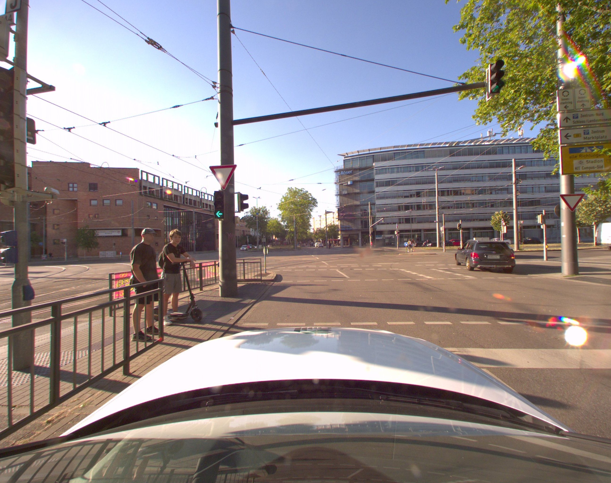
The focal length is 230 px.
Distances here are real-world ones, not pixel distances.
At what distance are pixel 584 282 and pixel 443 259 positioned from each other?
10.5 meters

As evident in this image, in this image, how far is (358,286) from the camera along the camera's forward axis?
8.08 meters

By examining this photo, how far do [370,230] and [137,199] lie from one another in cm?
5577

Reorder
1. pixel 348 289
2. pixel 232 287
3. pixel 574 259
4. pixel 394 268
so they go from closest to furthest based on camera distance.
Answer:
pixel 232 287 < pixel 348 289 < pixel 394 268 < pixel 574 259

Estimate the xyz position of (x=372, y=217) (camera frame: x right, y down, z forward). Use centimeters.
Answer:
(1670, -603, 6122)

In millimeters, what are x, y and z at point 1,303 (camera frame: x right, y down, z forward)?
(-9857, 1994, 7297)

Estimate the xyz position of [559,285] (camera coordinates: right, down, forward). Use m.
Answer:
(8.34, 1.50, 7.63)

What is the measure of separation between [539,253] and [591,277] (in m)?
15.2

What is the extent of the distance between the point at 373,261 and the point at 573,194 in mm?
10845

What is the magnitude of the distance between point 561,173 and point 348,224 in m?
54.1

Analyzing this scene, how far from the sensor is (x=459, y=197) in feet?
187

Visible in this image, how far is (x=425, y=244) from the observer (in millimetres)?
48282

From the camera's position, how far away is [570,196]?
9541mm

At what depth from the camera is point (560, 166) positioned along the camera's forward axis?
375 inches

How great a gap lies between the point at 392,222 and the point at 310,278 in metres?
53.4

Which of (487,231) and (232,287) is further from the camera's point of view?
(487,231)

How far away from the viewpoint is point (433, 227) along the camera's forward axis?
188 feet

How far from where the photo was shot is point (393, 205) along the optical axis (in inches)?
2309

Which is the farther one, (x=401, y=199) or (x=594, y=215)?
(x=401, y=199)

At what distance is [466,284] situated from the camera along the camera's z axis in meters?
8.17

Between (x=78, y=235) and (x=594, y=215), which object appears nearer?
(x=594, y=215)

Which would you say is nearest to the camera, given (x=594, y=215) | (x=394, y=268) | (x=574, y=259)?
(x=394, y=268)

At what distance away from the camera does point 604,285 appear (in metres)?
7.65
